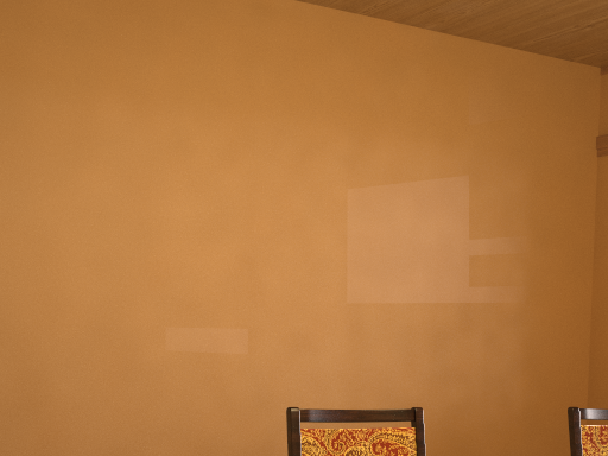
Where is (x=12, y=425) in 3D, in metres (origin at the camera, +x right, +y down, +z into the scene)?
(-1.33, 0.91, 4.89)

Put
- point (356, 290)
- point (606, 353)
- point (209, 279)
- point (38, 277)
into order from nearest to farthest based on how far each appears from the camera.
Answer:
point (38, 277)
point (209, 279)
point (356, 290)
point (606, 353)

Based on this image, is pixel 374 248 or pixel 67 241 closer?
pixel 67 241

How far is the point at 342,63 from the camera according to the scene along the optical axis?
577 centimetres

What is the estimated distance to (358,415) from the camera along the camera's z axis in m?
3.30

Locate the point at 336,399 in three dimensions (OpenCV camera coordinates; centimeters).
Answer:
(17, 92, 562)

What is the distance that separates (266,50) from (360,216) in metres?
1.00

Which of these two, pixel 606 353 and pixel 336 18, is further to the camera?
pixel 606 353

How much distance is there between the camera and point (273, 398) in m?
5.46

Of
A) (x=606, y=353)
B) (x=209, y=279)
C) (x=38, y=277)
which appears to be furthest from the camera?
(x=606, y=353)

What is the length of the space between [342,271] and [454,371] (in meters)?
0.92

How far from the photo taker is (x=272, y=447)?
5.44 metres

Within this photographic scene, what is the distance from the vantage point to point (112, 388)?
5.10m

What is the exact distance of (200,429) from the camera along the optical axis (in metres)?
5.28

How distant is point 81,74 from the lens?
514 cm

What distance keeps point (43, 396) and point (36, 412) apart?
82mm

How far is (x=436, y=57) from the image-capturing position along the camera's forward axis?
238 inches

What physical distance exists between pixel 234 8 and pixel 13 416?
2.28 m

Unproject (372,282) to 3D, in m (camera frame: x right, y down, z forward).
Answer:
(0.37, 0.30, 5.76)

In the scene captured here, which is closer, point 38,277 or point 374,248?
point 38,277

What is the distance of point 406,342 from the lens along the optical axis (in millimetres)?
5835

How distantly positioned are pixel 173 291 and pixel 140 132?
788mm

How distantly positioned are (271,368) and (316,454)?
7.52ft
